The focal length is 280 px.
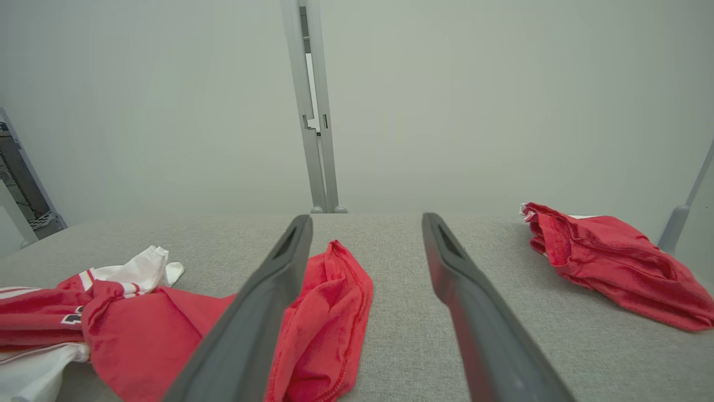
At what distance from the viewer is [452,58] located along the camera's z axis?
0.619m

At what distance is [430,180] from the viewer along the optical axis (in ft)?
2.453

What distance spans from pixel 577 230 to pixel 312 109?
610 millimetres

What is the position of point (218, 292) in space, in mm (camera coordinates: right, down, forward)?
(-155, 105, 310)

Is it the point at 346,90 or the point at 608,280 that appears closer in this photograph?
the point at 608,280

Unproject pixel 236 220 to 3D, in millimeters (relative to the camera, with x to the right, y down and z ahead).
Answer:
(-213, 37, 494)

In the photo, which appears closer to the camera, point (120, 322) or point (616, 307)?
point (120, 322)

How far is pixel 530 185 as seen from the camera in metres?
0.719

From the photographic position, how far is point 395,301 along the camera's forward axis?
285 millimetres

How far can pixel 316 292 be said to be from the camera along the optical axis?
0.230m

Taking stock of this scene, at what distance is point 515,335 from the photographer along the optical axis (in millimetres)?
61

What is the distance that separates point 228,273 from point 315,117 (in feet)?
1.596

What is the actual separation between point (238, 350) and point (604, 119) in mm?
871

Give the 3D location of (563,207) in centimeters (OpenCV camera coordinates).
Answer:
(56.3, 1.9, 73.1)

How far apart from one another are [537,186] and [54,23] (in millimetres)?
1351

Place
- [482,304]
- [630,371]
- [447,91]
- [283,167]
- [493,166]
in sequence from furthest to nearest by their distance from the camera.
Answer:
[283,167] > [493,166] > [447,91] > [630,371] > [482,304]

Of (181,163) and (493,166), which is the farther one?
(181,163)

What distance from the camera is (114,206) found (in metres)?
0.907

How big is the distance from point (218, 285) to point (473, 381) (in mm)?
324

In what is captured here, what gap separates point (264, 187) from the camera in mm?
813

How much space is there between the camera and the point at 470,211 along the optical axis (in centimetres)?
77.0

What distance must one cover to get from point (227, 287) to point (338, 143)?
49.9cm

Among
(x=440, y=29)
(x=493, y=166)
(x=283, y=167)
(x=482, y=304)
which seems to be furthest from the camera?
(x=283, y=167)
